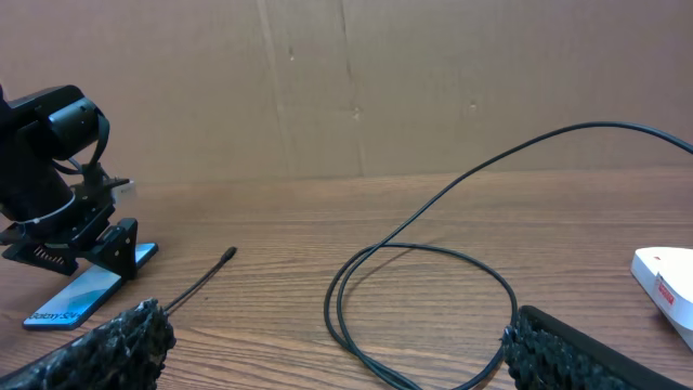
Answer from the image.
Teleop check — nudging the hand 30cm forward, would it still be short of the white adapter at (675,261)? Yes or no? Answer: no
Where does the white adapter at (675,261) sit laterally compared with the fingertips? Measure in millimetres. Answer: 291mm right
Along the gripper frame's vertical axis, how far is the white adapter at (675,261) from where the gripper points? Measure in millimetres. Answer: 111mm down
